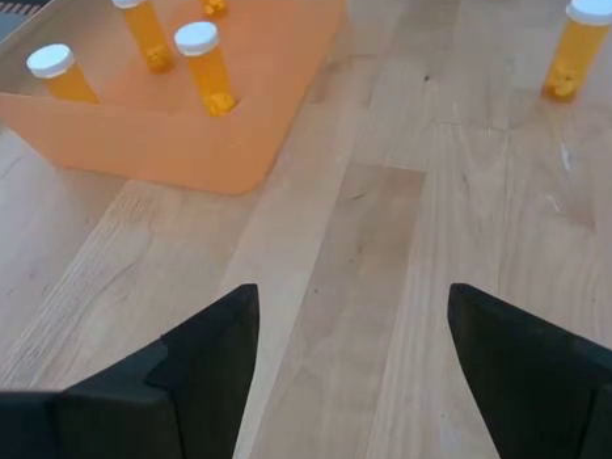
Q: For someone facing the lens head-on, which arm, right or left, would have to reach across their body to touch the orange bin at <144, 135>?
A: left
Q: If a robot misplaced the white cap at <604, 9> onto the narrower bottle at <50, 62>'s location, which direction in the image fixes it, left or right?
A: right
Q: Swiping the narrower bottle at <50, 62> toward the gripper: right or left, from the camera's view?
A: right
